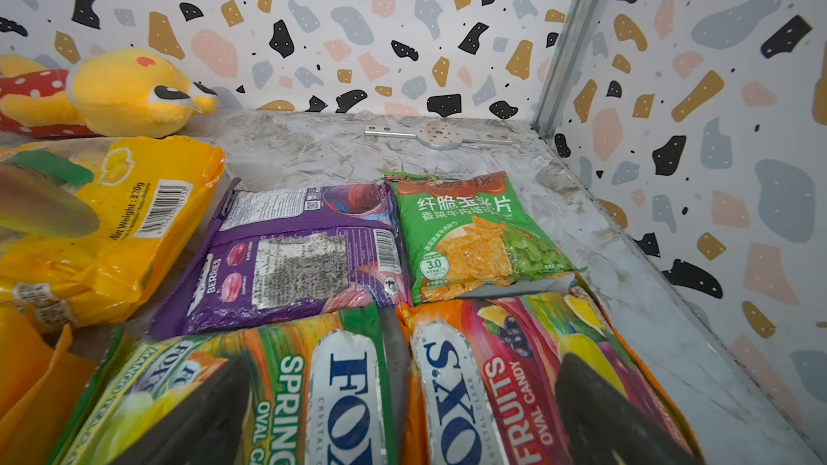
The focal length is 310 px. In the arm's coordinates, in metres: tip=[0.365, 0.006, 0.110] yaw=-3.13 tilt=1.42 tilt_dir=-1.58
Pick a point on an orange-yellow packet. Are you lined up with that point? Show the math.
Orange-yellow packet: pixel (101, 205)
Going straight down, the gripper lands at: (388, 461)
Offset right in the image ≈ -0.196 m
Offset up in the image ≈ 0.120 m
Image right, in the arm's axes = (cos(yaw), sin(yaw)) = (cos(-3.13), sin(-3.13)) = (-1.000, -0.012)
Image up, in the arm's axes = (-sin(yaw), cos(yaw)) = (0.012, -1.000)
Move = offset right · image right + offset up · image up = -0.196 · (-1.000, -0.012) + 0.120 · (0.012, -1.000) = (0.197, -0.118) m
Goal = tip + move = (0.365, 0.006) + (0.197, -0.118) = (0.562, -0.112) m
Length of the move = √(0.197² + (-0.118)²) = 0.230 m
Lined up (within 0.02 m)? 0.230 ≥ 0.02, so no
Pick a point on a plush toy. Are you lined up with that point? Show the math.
Plush toy: pixel (123, 94)
Going straight down, the gripper lands at: (388, 461)
Offset right in the image ≈ -0.261 m
Offset up in the image ≈ 0.249 m
Image right, in the arm's axes = (cos(yaw), sin(yaw)) = (cos(-3.13), sin(-3.13)) = (-1.000, -0.012)
Image up, in the arm's axes = (-sin(yaw), cos(yaw)) = (0.012, -1.000)
Move = offset right · image right + offset up · image up = -0.261 · (-1.000, -0.012) + 0.249 · (0.012, -1.000) = (0.264, -0.246) m
Goal = tip + move = (0.365, 0.006) + (0.264, -0.246) = (0.629, -0.240) m
Length of the move = √(0.264² + (-0.246)²) = 0.361 m
Lined up (within 0.02 m)? 0.361 ≥ 0.02, so no
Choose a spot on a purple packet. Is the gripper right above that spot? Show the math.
Purple packet: pixel (300, 254)
Going straight down, the gripper lands at: (388, 461)
Offset right in the image ≈ -0.063 m
Offset up in the image ≈ 0.106 m
Image right, in the arm's axes = (cos(yaw), sin(yaw)) = (cos(-3.13), sin(-3.13)) = (-1.000, -0.012)
Image up, in the arm's axes = (-sin(yaw), cos(yaw)) = (0.012, -1.000)
Move = offset right · image right + offset up · image up = -0.063 · (-1.000, -0.012) + 0.106 · (0.012, -1.000) = (0.064, -0.105) m
Goal = tip + move = (0.365, 0.006) + (0.064, -0.105) = (0.429, -0.099) m
Length of the move = √(0.064² + (-0.105)²) = 0.123 m
Lined up (within 0.02 m)? 0.123 ≥ 0.02, so no
